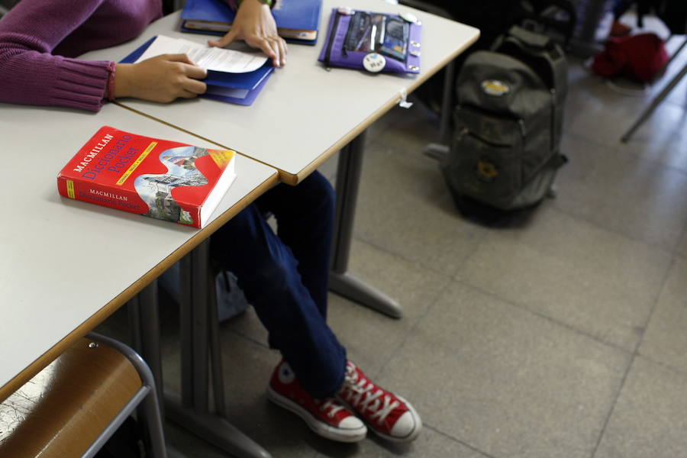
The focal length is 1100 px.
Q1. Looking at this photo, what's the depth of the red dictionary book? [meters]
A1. The scene depth at the red dictionary book is 1.32 meters.

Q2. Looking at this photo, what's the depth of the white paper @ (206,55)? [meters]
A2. The scene depth at the white paper @ (206,55) is 1.59 meters.

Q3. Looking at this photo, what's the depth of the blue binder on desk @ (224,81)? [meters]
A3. The scene depth at the blue binder on desk @ (224,81) is 1.54 meters.

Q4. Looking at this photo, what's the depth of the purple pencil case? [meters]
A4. The scene depth at the purple pencil case is 1.67 meters.

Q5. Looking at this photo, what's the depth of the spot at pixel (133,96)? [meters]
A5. The scene depth at the spot at pixel (133,96) is 1.51 meters.

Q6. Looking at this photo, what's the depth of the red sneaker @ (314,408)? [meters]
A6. The scene depth at the red sneaker @ (314,408) is 1.76 meters.

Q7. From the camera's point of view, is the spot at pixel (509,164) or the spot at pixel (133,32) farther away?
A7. Given the spot at pixel (133,32) and the spot at pixel (509,164), the farther one from the lens is the spot at pixel (509,164).

